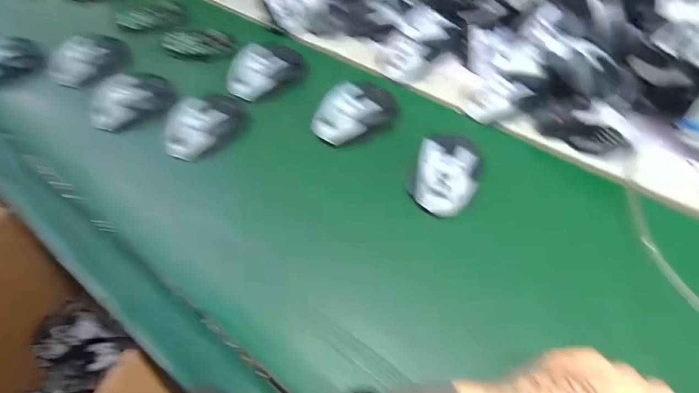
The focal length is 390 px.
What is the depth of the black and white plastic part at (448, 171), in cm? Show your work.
Edges: (444, 134), (444, 218)
Real size ≈ 9.6 cm
Apparent size = 218 − 134 = 84 px
Distance = focal length × real size ÷ apparent size = 390 × 9.6 ÷ 84 = 44.6 cm
